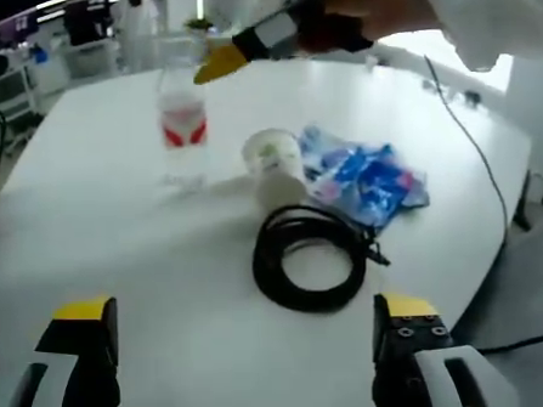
Query: Can I get the width of the white paper cup (cm)? A rough figure will do.
Result: 5cm
Query: Report the depth value at the white paper cup. Use cm. A rough figure will do.
Result: 28cm
